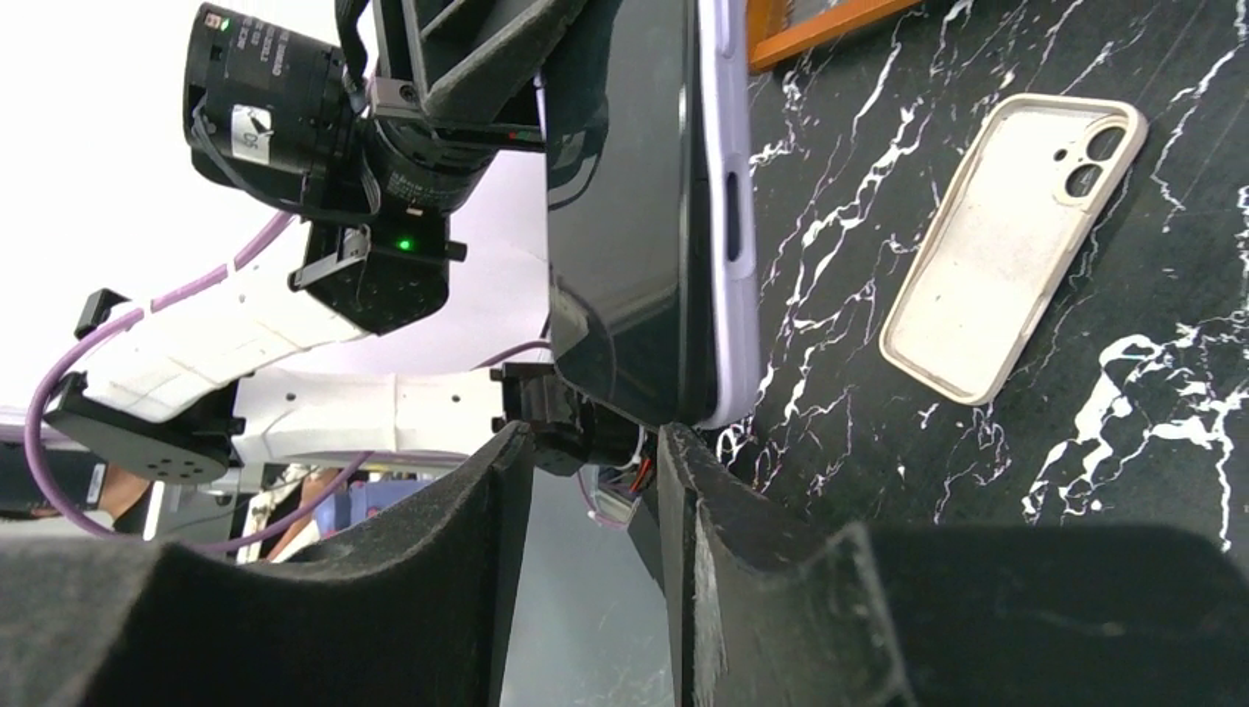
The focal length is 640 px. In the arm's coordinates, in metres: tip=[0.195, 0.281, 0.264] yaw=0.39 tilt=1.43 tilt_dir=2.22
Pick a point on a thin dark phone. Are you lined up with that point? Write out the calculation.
Thin dark phone: at (626, 158)
Where the gripper would land if lowered vertically: (1125, 513)
Offset right in the image ≈ 0.025 m (measured parallel to the ground, though from here the point appears left of the landing spot)
Offset up in the image ≈ 0.061 m
Image right, in the arm's axes = (cos(yaw), sin(yaw)) = (cos(0.39), sin(0.39)) = (0.925, 0.380)
Image up, in the arm's axes = (-sin(yaw), cos(yaw)) = (-0.380, 0.925)
Move = offset right * image right + offset up * image up = 0.025 * (0.925, 0.380) + 0.061 * (-0.380, 0.925) = (0.000, 0.066) m
Target = tip + move = (0.195, 0.281) + (0.000, 0.066) = (0.195, 0.347) m
Length of the move = sqrt(0.000^2 + 0.066^2) = 0.066 m
Lined up (within 0.02 m)? 0.066 >= 0.02, so no
